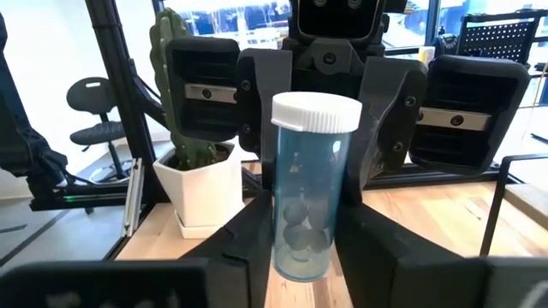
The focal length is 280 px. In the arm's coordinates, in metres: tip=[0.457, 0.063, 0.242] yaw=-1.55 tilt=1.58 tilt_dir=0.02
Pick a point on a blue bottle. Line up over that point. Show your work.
Blue bottle: at (314, 116)
Going straight down, the gripper lands at: (306, 201)
Gap right in the picture: about 0.003 m
Gap up in the picture: about -0.018 m, ignoring height (the point only appears above the landing spot because of the viewpoint)
Picture right, in the arm's axes = (cos(yaw), sin(yaw)) = (cos(-1.55), sin(-1.55)) = (0.021, -1.000)
Picture up, in the arm's axes = (-sin(yaw), cos(yaw)) = (1.000, 0.021)
Move = gap right * picture right + gap up * picture up = 0.003 * (0.021, -1.000) + (-0.018) * (1.000, 0.021) = (-0.018, -0.003) m
Goal = tip + move = (0.457, 0.063) + (-0.018, -0.003) = (0.439, 0.060) m
Distance to move = sqrt((-0.018)^2 + (-0.003)^2) = 0.018 m
Lined up to begin with (within 0.02 m)? 0.018 < 0.02, so yes
